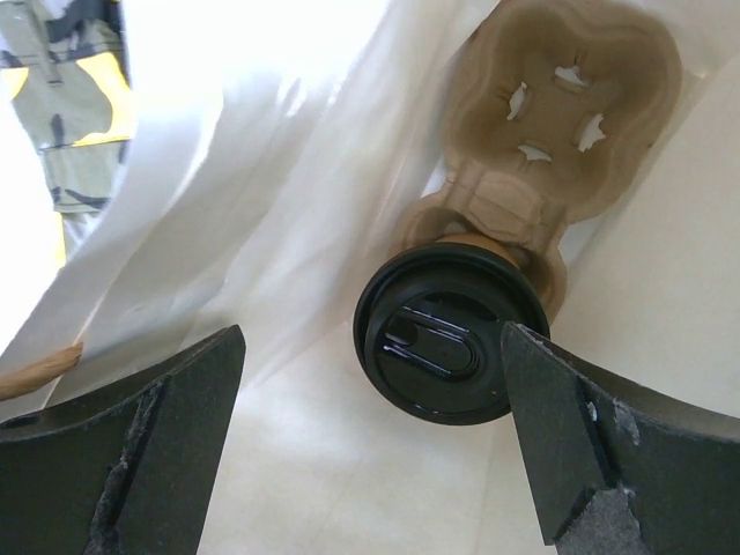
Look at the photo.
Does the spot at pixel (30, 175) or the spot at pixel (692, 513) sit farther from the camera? The spot at pixel (30, 175)
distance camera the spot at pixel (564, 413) 99 millimeters
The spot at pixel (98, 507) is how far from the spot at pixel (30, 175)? 502 millimeters
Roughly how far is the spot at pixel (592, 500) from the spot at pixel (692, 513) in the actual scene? 28 millimeters
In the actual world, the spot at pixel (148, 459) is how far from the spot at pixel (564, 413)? 87 millimeters
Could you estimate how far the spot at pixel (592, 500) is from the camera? 87 millimeters
